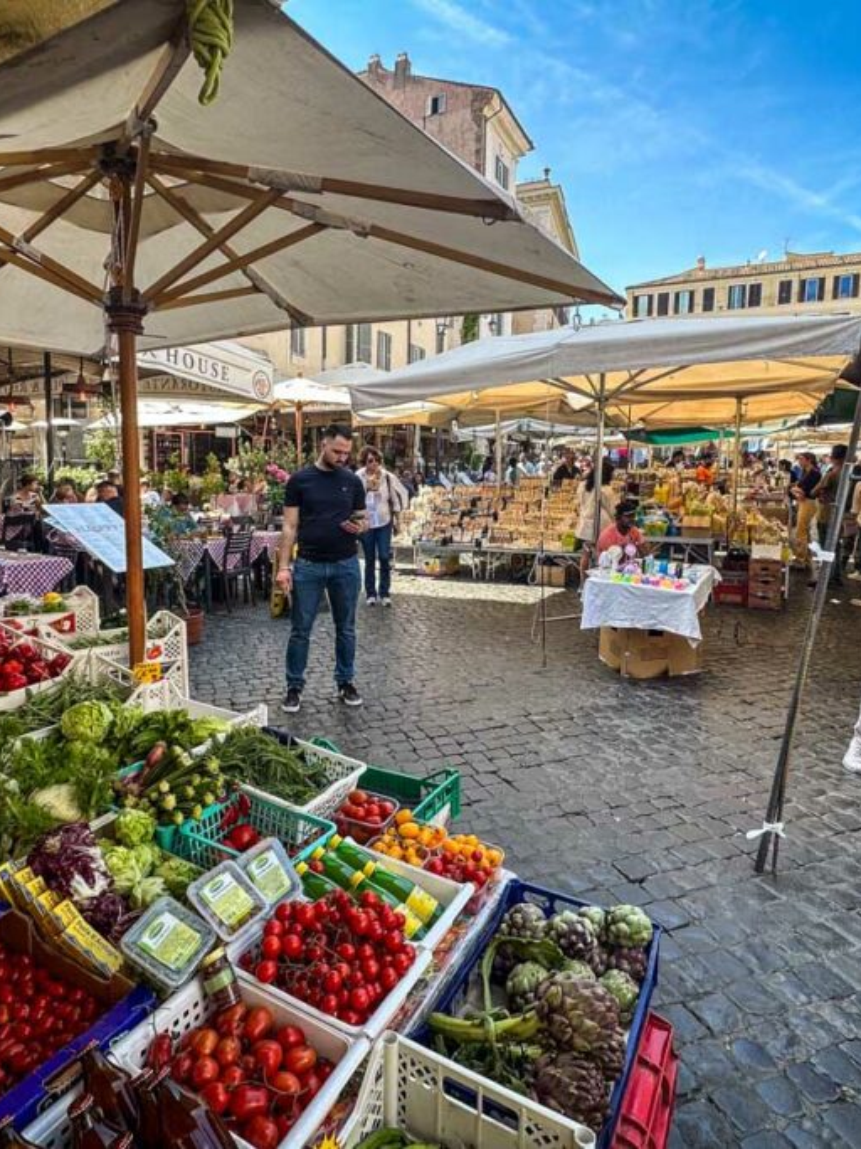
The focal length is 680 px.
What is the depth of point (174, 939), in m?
1.919
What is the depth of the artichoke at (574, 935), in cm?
226.8
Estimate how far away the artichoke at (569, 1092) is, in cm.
177.3
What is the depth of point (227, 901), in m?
2.125
